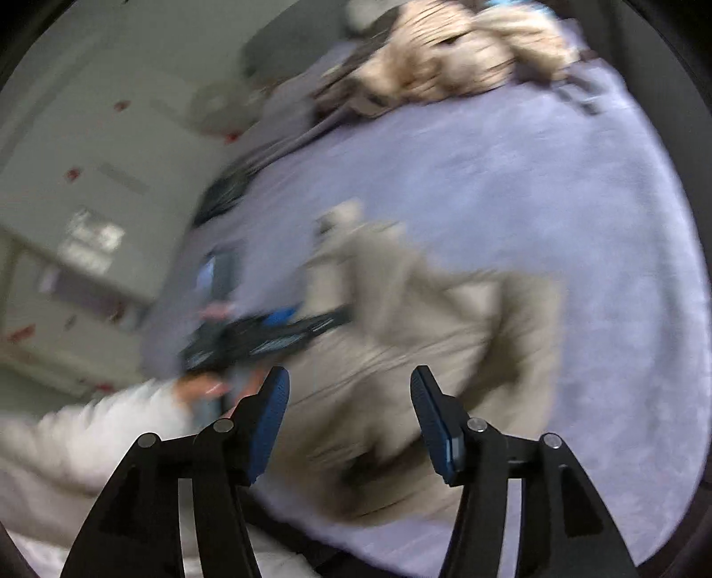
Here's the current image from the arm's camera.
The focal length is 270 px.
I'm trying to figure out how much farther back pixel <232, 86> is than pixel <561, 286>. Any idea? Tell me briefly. From the viewpoint, pixel <232, 86> is farther than pixel <561, 286> by approximately 48.8 in.
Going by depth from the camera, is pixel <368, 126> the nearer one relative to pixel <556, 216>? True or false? false
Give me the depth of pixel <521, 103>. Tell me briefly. Pixel <521, 103> lies at roughly 13.7 in from the camera.
